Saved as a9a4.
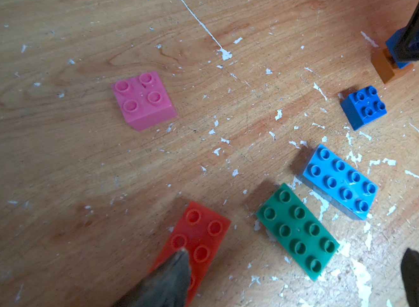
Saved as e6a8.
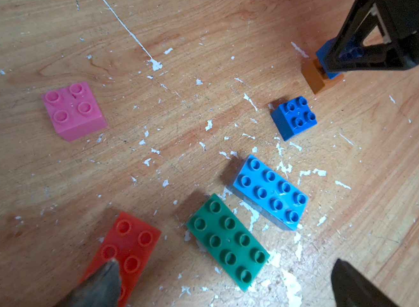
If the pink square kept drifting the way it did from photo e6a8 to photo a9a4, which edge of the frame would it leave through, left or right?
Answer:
right
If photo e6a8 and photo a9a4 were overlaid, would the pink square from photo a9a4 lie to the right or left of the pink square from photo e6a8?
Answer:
right
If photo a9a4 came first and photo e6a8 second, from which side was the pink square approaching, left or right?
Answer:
right
